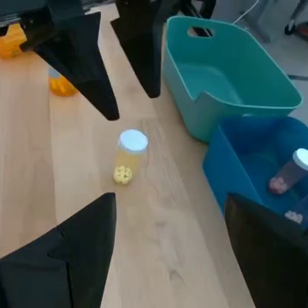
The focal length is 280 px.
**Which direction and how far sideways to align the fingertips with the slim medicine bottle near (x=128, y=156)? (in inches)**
0.9 inches left or so.

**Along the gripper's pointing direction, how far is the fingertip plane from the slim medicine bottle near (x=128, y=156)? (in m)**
Close to 0.146 metres.

